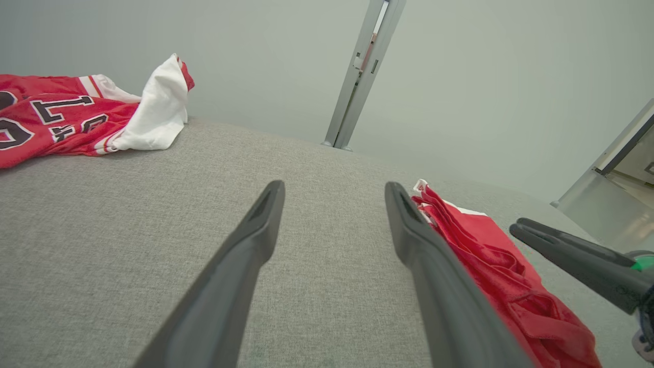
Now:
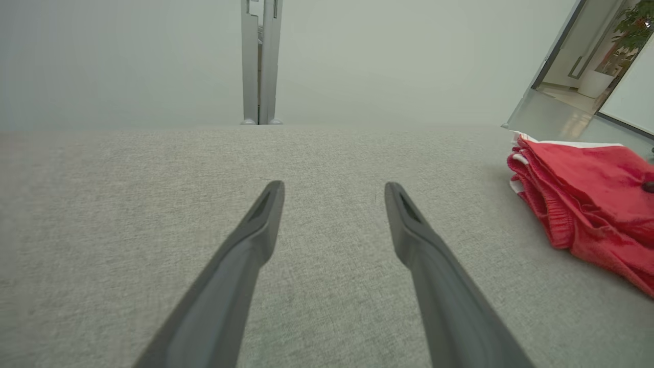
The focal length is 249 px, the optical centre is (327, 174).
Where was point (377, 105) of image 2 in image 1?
[435, 155]
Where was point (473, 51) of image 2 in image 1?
[535, 129]
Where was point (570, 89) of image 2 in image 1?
[645, 184]
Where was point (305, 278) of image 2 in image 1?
[380, 248]
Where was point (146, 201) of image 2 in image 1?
[294, 182]
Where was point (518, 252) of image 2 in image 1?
hidden
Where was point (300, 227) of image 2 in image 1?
[378, 222]
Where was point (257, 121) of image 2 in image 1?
[333, 145]
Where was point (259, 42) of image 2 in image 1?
[355, 86]
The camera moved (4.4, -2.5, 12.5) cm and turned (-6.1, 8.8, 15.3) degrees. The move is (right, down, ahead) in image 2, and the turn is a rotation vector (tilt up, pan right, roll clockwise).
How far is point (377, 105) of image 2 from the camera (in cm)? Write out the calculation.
Same point in image 1: (435, 155)
Lens distortion: small
Without the rotation = (435, 155) rotated by (6.1, -8.8, -15.3) degrees = (382, 108)
Shift in x = 382 − 377 = 5 px, too small to triangulate
Depth ≈ 73.1 cm
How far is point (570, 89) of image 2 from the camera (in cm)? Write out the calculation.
Same point in image 1: (645, 184)
Lens distortion: too large to triangulate
Depth ≈ 345.1 cm
